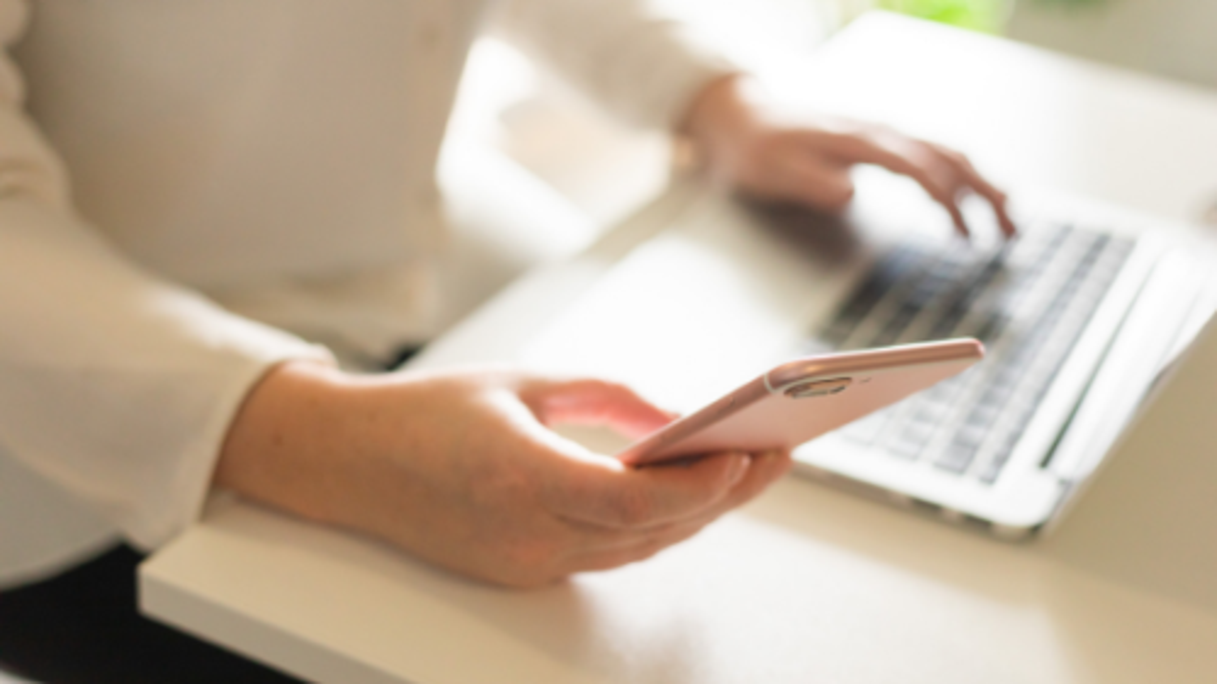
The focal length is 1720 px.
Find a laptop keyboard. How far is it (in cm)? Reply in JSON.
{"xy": [986, 310], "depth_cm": 74.9}
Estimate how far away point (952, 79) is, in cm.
103.0
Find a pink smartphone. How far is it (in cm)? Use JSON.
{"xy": [809, 397], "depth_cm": 53.2}
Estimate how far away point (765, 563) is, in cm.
61.5
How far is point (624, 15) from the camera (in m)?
0.93
